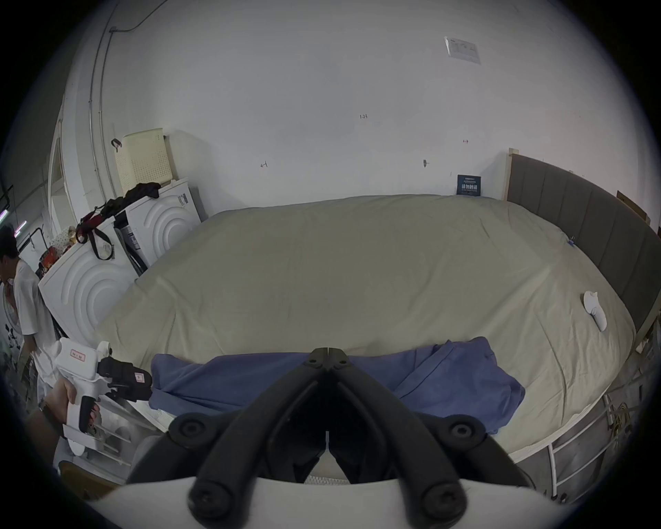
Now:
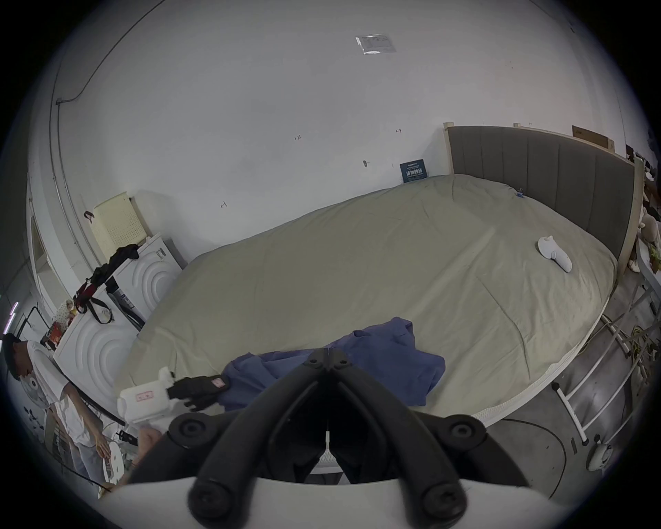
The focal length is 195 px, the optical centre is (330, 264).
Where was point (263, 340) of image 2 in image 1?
[295, 328]
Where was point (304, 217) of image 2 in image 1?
[350, 200]
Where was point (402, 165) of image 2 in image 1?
[459, 177]
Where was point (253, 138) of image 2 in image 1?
[315, 104]
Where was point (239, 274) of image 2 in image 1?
[270, 241]
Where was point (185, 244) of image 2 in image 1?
[211, 196]
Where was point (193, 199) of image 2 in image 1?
[233, 152]
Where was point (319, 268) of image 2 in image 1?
[372, 259]
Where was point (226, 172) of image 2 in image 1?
[276, 131]
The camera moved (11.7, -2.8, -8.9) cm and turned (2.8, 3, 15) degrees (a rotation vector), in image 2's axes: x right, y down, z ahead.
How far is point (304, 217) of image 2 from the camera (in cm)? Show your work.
In image 1: (350, 200)
Lens distortion: small
With the camera's turn undone = (350, 200) rotated by (-2.8, -3, -15) degrees = (324, 209)
Disparity in x = 324 − 304 = 20 px
Pixels from centre = 324 − 330 = -6 px
Depth = (focal length × move right − pixels from centre × move ahead) ÷ disparity = (195 × 11.7 − (-6) × (-8.9)) ÷ 20 = (2281.5 − 53.4) ÷ 20 = 2228.1 ÷ 20 = 111.4 cm
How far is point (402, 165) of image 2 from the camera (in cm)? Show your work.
In image 1: (459, 177)
Lens distortion: too large to triangulate
Depth ≈ 111.2 cm
